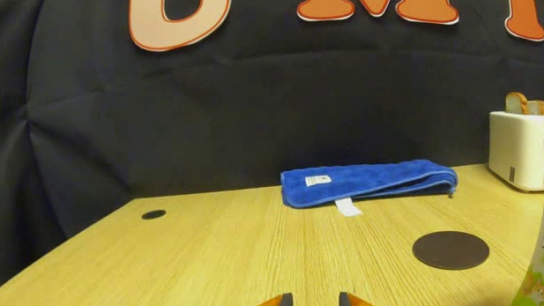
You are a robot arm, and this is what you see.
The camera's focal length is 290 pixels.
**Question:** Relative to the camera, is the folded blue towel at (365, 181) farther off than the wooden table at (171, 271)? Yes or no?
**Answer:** yes

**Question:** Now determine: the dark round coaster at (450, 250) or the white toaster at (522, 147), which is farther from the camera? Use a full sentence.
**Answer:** Depth comparison of the dark round coaster at (450, 250) and the white toaster at (522, 147): the farther is the white toaster.

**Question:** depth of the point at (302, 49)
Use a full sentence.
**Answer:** From the lens, the point at (302, 49) is about 0.549 meters away.

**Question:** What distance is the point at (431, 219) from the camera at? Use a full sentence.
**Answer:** The estimated depth of the point at (431, 219) from the camera is 0.352 meters.

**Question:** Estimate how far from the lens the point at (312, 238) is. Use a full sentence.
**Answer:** In this image, the depth of the point at (312, 238) is roughly 0.371 meters.

